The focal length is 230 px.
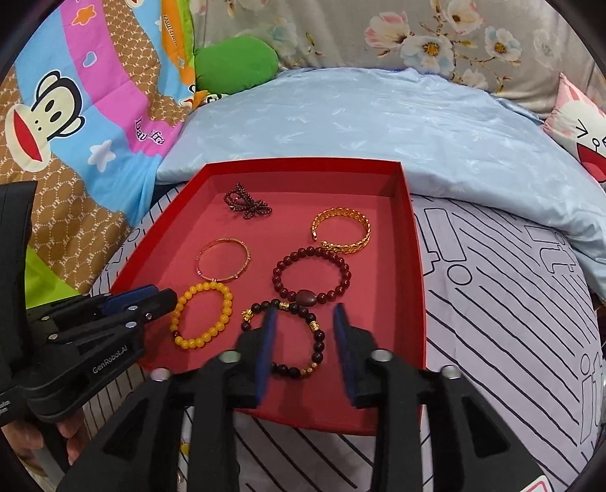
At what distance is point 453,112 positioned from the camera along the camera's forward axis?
39.3 centimetres

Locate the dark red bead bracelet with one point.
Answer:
(311, 276)

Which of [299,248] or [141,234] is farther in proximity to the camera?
[141,234]

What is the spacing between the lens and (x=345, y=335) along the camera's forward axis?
0.09 metres

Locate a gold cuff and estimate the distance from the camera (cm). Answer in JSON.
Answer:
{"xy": [341, 235], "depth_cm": 22.6}

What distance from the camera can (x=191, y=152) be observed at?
13.08 inches

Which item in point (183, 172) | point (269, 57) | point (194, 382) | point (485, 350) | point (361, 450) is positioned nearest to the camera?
point (194, 382)

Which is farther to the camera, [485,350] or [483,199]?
[483,199]

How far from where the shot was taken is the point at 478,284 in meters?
0.17

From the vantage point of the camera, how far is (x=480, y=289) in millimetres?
164

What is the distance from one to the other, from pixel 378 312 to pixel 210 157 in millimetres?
298

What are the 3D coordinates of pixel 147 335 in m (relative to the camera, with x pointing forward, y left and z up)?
(0.175, 0.146, -0.075)

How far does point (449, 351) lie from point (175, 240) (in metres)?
0.28

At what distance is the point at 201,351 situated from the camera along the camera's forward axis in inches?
6.43

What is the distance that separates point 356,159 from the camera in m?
0.23

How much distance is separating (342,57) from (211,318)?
39.67 inches

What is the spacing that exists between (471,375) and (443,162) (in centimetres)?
24.0

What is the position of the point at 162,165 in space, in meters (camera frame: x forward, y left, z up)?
(0.329, 0.243, 0.152)

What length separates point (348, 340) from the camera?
0.09 meters
